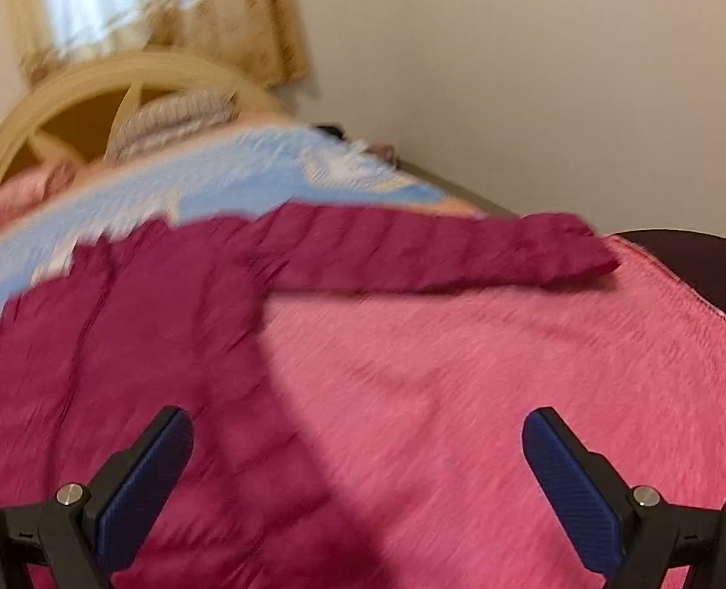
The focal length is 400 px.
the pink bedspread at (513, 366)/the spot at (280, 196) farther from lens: the spot at (280, 196)
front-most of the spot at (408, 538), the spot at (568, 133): the spot at (408, 538)
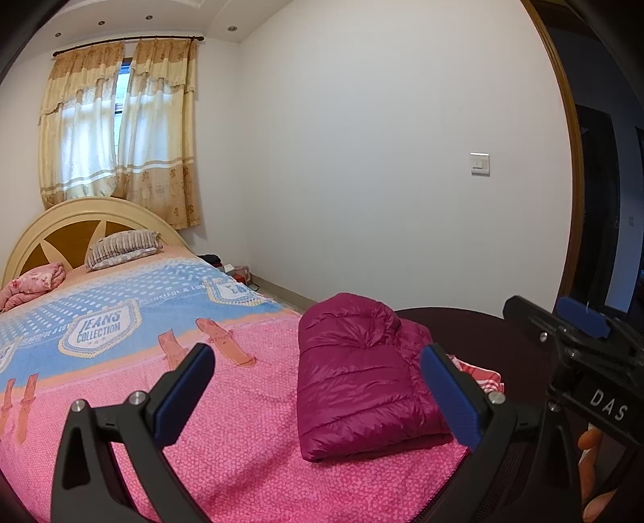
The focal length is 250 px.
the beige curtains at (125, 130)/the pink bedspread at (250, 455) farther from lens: the beige curtains
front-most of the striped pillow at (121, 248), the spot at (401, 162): the spot at (401, 162)
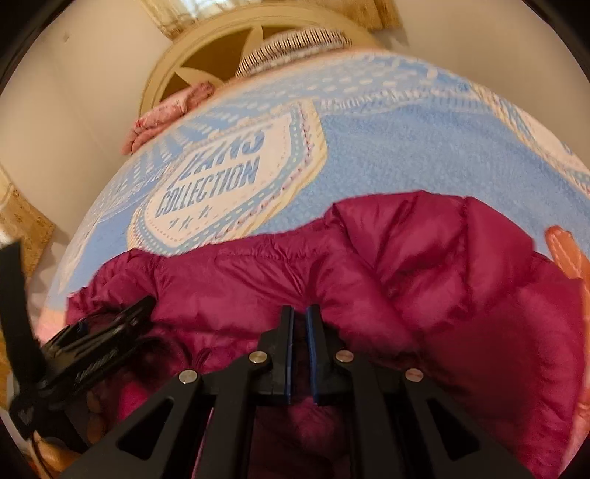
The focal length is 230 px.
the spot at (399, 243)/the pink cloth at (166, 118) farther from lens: the pink cloth at (166, 118)
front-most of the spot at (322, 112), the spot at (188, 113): the spot at (322, 112)
